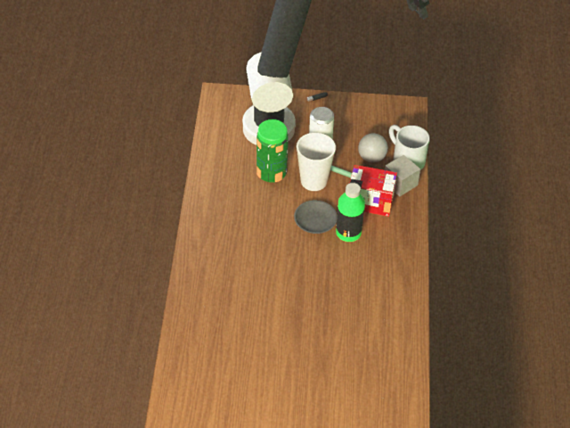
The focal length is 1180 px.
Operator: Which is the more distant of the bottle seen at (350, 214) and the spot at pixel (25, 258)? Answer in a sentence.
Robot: As for the bottle seen at (350, 214) and the spot at pixel (25, 258), the farther away is the spot at pixel (25, 258).
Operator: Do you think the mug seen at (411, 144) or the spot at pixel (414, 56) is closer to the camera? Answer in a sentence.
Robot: Comparing how far the mug seen at (411, 144) and the spot at pixel (414, 56) are from the camera, the nearer is the mug seen at (411, 144).
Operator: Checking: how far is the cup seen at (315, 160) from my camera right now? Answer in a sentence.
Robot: From where the picture was taken, the cup seen at (315, 160) is about 2.67 m away.
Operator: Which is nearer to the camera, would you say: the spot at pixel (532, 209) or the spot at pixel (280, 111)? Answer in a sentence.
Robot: Of the spot at pixel (280, 111) and the spot at pixel (532, 209), the one nearer the lens is the spot at pixel (280, 111).
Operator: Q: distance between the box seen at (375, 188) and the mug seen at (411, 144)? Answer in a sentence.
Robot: The vector from the box seen at (375, 188) to the mug seen at (411, 144) has a length of 0.22 m.
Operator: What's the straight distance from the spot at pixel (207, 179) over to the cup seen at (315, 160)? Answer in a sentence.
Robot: The Euclidean distance from the spot at pixel (207, 179) to the cup seen at (315, 160) measures 0.25 m.
